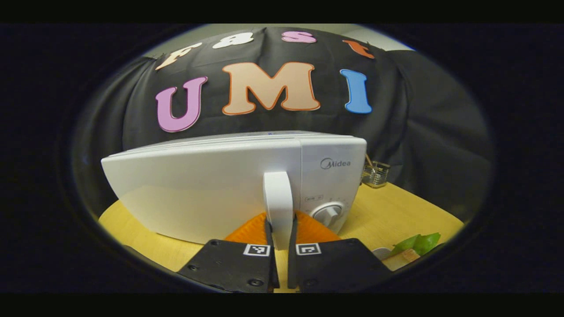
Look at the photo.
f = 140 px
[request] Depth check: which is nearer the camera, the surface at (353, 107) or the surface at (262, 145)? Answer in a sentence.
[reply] Of the surface at (353, 107) and the surface at (262, 145), the one in front from the camera's view is the surface at (262, 145).
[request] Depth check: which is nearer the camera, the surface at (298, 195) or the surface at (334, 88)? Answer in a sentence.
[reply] Of the surface at (298, 195) and the surface at (334, 88), the one in front from the camera's view is the surface at (298, 195).
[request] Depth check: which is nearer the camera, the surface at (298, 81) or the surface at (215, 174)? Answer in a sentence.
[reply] Of the surface at (298, 81) and the surface at (215, 174), the one in front from the camera's view is the surface at (215, 174).
